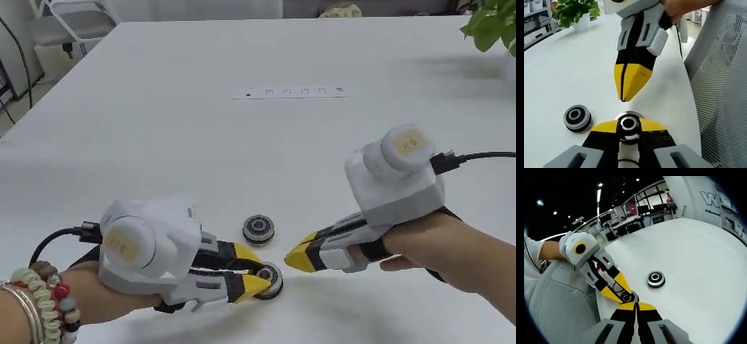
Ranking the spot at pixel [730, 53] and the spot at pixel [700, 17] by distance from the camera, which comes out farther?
the spot at pixel [700, 17]
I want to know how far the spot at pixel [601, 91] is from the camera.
approximately 8.0 inches
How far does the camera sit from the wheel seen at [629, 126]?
approximately 5.0 inches
